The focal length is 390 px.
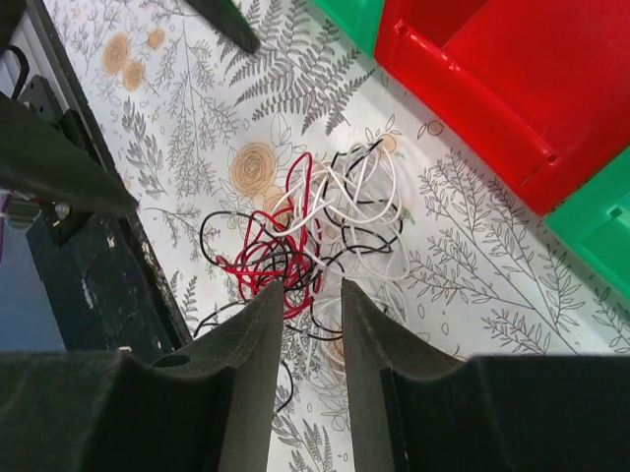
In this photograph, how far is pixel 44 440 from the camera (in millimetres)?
30

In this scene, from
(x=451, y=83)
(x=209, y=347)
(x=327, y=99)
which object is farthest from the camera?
(x=327, y=99)

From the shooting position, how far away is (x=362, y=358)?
0.081m

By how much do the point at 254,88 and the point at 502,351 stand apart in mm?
236

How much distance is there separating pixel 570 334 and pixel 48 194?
9.00 inches

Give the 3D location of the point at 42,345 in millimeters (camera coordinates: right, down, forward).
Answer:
(-272, 105, 381)

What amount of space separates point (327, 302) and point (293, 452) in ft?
0.322

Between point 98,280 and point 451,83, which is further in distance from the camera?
point 98,280

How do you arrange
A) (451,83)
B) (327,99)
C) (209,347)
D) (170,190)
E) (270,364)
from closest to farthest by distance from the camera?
1. (209,347)
2. (270,364)
3. (451,83)
4. (327,99)
5. (170,190)

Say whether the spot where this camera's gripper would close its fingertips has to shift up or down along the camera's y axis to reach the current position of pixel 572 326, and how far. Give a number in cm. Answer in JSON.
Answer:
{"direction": "down", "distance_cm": 2.2}

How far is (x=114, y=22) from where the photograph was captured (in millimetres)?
375

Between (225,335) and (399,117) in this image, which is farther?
(399,117)

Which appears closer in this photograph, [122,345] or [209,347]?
[209,347]

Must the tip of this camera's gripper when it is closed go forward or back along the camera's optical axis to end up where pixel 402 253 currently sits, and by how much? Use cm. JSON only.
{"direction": "forward", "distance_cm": 7.3}

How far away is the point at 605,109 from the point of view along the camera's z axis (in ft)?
0.591

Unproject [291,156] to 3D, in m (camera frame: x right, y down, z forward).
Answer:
(-0.016, -0.057, 0.263)

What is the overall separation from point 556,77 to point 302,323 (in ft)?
0.639

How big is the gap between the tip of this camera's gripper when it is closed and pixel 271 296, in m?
0.030

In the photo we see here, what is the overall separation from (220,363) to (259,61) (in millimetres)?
264

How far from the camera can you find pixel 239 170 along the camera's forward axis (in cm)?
28.3

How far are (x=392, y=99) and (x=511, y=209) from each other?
3.74 inches

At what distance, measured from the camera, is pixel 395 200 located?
0.227m

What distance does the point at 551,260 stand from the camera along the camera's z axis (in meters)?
0.187

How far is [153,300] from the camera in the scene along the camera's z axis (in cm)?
32.1

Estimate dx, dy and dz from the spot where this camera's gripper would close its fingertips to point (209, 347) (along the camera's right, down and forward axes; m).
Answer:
(-0.021, 0.004, -0.067)

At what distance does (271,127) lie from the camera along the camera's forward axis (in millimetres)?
273

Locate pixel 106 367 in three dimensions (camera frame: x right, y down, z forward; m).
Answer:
(-0.018, 0.011, 0.033)
